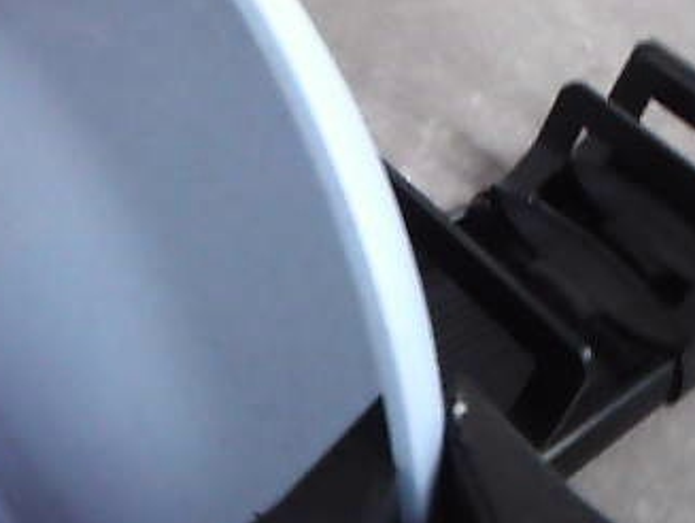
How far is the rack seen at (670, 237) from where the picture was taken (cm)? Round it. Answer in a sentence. The rack seen at (670, 237) sits 38 centimetres from the camera.
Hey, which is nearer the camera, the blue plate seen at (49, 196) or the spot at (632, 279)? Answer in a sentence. Of the spot at (632, 279) and the blue plate seen at (49, 196), the one nearer the lens is the blue plate seen at (49, 196).
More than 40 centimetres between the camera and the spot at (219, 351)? no
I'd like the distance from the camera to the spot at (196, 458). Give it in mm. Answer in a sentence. From the viewpoint of this photo, the spot at (196, 458) is 172 millimetres away.
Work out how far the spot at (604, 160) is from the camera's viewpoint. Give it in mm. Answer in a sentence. From the lens, the spot at (604, 160) is about 399 millimetres away.
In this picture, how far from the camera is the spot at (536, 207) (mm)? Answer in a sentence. The spot at (536, 207) sits 405 millimetres from the camera.
